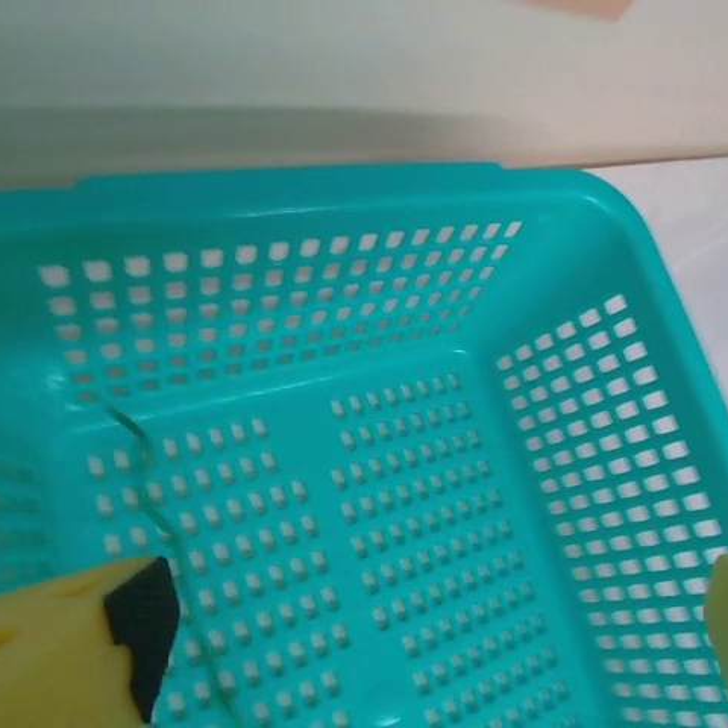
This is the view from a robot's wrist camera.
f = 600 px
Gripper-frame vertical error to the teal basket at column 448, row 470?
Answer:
It's 9.6 cm down in the gripper's frame.
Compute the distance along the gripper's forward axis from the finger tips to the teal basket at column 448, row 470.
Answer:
16.3 cm more.
